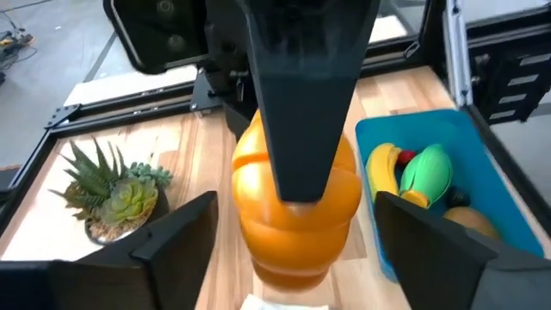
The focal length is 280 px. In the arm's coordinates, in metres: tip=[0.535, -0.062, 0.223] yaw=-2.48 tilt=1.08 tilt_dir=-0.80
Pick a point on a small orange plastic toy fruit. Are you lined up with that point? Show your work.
Small orange plastic toy fruit: pixel (295, 240)
Spot straight below the gripper: (303, 206)
Offset right in the picture ≈ -0.001 m
Offset up in the picture ≈ -0.019 m
Picture right, in the arm's axes = (cos(yaw), sin(yaw)) = (cos(-2.48), sin(-2.48)) = (-0.789, -0.614)
Picture up, in the arm's axes = (-sin(yaw), cos(yaw)) = (0.614, -0.789)
Move = offset right × picture right + offset up × picture up = -0.001 × (-0.789, -0.614) + (-0.019) × (0.614, -0.789) = (-0.011, 0.016) m
New position = tip + move = (0.535, -0.062) + (-0.011, 0.016) = (0.524, -0.046) m
Distance to move = √((-0.011)² + 0.016²) = 0.019 m
Lined up (within 0.02 m)? 0.019 < 0.02, so yes
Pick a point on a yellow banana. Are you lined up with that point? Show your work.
Yellow banana: pixel (383, 156)
Spot straight below the gripper: (303, 206)
Offset right in the picture ≈ 0.086 m
Offset up in the picture ≈ 0.174 m
Picture right, in the arm's axes = (cos(yaw), sin(yaw)) = (cos(-2.48), sin(-2.48)) = (-0.789, -0.614)
Picture up, in the arm's axes = (-sin(yaw), cos(yaw)) = (0.614, -0.789)
Move = offset right × picture right + offset up × picture up = 0.086 × (-0.789, -0.614) + 0.174 × (0.614, -0.789) = (0.039, -0.190) m
New position = tip + move = (0.535, -0.062) + (0.039, -0.190) = (0.574, -0.252) m
Distance to move = √(0.039² + (-0.190)²) = 0.194 m
Lined up (within 0.02 m)? 0.194 ≥ 0.02, so no
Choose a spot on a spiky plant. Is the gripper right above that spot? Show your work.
Spiky plant: pixel (140, 170)
Spot straight below the gripper: (303, 206)
Offset right in the picture ≈ -0.227 m
Offset up in the picture ≈ 0.171 m
Picture right, in the arm's axes = (cos(yaw), sin(yaw)) = (cos(-2.48), sin(-2.48)) = (-0.789, -0.614)
Picture up, in the arm's axes = (-sin(yaw), cos(yaw)) = (0.614, -0.789)
Move = offset right × picture right + offset up × picture up = -0.227 × (-0.789, -0.614) + 0.171 × (0.614, -0.789) = (0.284, 0.004) m
New position = tip + move = (0.535, -0.062) + (0.284, 0.004) = (0.819, -0.058) m
Distance to move = √(0.284² + 0.004²) = 0.284 m
Lined up (within 0.02 m)? 0.284 ≥ 0.02, so no
